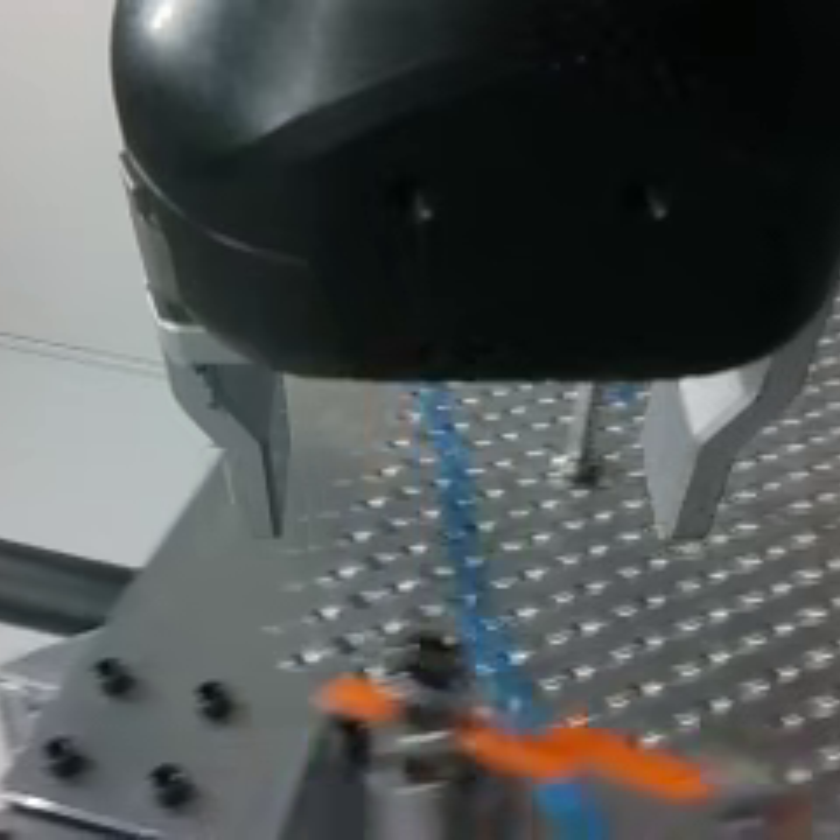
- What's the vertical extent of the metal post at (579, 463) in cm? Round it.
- It stands 3 centimetres high.
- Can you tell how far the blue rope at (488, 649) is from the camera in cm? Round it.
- 33 centimetres, roughly.
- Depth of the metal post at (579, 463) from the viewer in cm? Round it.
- 40 centimetres from the camera.
